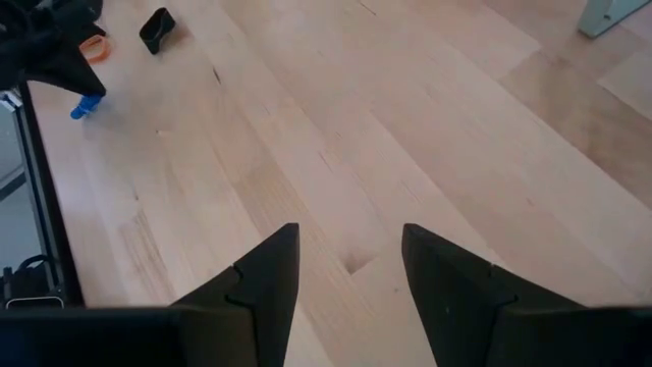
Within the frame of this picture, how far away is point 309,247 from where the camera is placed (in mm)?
269

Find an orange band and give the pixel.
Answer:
(94, 46)

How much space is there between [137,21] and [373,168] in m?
0.377

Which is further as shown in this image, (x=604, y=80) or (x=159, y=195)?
(x=159, y=195)

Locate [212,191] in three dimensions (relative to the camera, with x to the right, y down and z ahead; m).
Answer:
(-0.106, 0.008, 0.313)

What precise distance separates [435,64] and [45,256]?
0.433m

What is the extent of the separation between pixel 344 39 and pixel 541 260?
252mm

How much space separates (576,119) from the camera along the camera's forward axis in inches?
9.47

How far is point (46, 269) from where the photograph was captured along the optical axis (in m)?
0.340

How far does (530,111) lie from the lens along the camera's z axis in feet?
0.826

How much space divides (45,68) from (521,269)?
0.446m

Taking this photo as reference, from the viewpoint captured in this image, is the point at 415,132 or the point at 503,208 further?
the point at 415,132

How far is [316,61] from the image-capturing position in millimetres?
324

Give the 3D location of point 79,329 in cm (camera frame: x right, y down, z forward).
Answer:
(-2.6, 1.5, 3.4)

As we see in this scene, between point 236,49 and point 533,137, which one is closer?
point 533,137

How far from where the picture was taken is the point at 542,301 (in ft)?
0.201

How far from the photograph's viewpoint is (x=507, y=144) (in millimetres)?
249

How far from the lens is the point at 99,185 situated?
358mm
